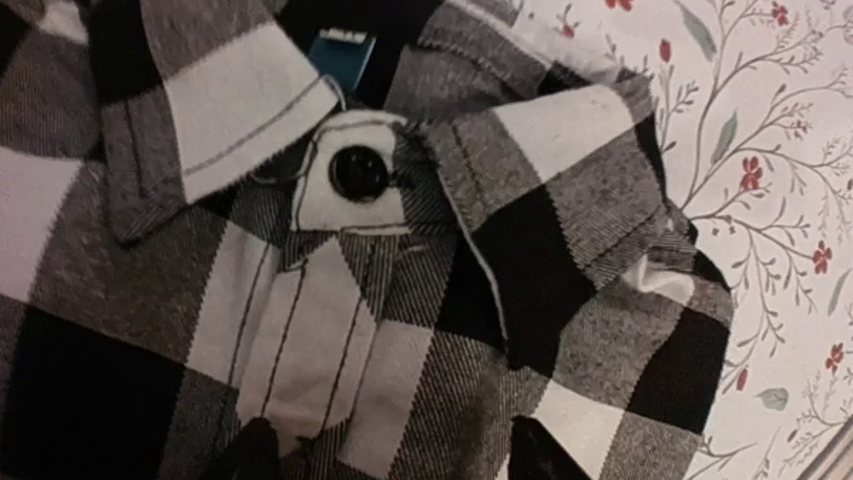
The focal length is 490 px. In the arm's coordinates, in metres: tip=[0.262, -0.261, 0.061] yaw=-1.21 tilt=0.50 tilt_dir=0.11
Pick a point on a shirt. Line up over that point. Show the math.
Shirt: at (423, 267)
Spot straight below the gripper: (394, 441)
Gap right in the picture ≈ 0.007 m
Gap up in the picture ≈ 0.038 m
Picture right, in the arm's axes = (cos(yaw), sin(yaw)) = (cos(-1.21), sin(-1.21)) = (0.353, -0.936)
Picture up, in the arm's axes = (-sin(yaw), cos(yaw)) = (0.936, 0.353)
Move = gap right × picture right + gap up × picture up = 0.007 × (0.353, -0.936) + 0.038 × (0.936, 0.353) = (0.038, 0.007) m
New position = tip + move = (0.262, -0.261) + (0.038, 0.007) = (0.300, -0.254) m
Length of the move = √(0.038² + 0.007²) = 0.039 m
Already lined up (within 0.02 m)? 0.039 ≥ 0.02, so no
